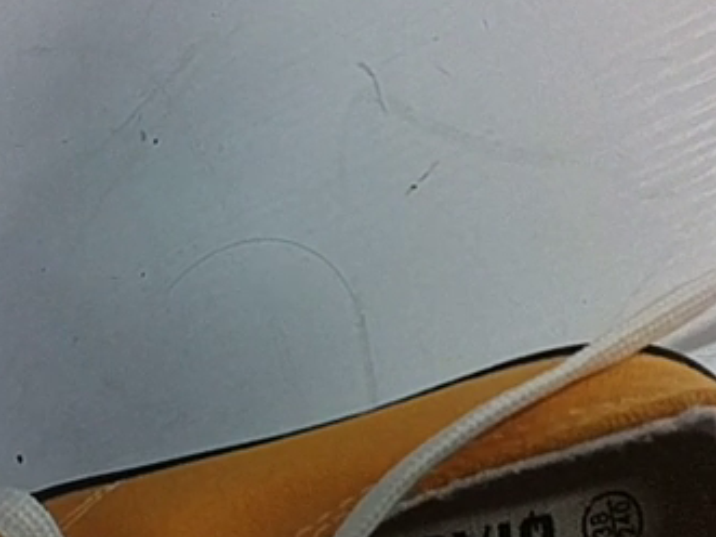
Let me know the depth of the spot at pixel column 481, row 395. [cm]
11.2 cm
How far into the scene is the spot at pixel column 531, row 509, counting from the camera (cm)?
12.4 cm
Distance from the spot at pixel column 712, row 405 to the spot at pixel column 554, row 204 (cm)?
9.1 cm
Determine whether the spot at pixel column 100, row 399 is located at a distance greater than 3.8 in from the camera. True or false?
true
